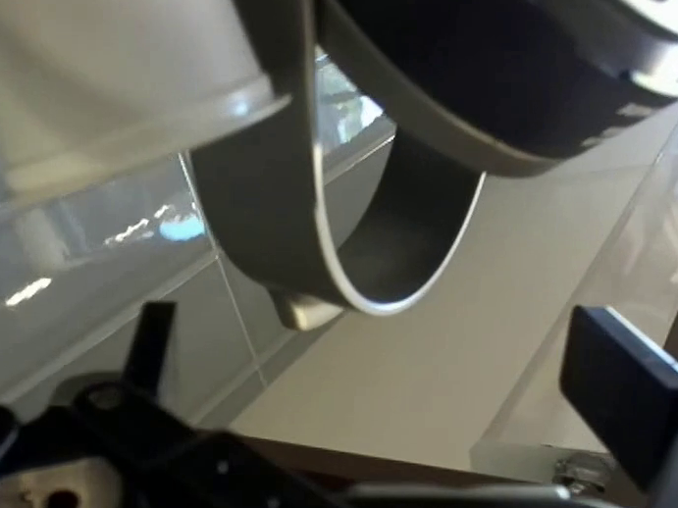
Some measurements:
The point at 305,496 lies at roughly 8.6 cm from the camera.
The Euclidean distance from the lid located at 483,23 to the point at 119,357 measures 41.0 cm.
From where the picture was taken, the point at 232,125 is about 9.4 cm away.
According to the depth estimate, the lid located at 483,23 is 13.0 cm from the camera.
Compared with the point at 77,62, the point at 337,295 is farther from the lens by 8.2 cm.
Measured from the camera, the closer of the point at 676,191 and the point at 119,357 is the point at 119,357.
